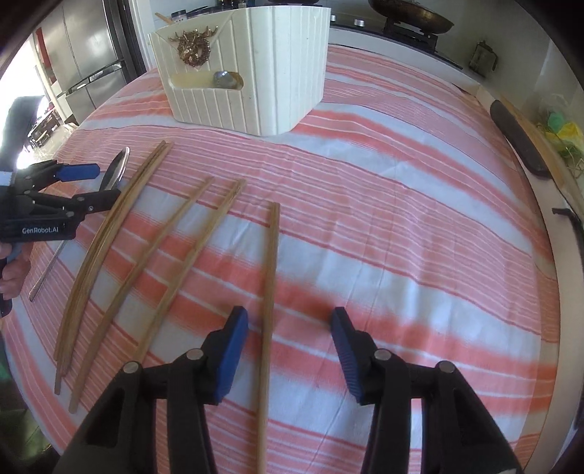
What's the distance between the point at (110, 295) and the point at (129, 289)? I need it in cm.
2.0 cm.

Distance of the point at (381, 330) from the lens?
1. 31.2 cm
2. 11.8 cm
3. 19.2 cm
2.

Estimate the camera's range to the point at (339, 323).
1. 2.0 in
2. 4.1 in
2.

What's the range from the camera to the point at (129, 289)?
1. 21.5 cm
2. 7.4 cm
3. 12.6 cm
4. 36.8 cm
3.

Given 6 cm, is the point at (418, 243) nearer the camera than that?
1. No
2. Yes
1.

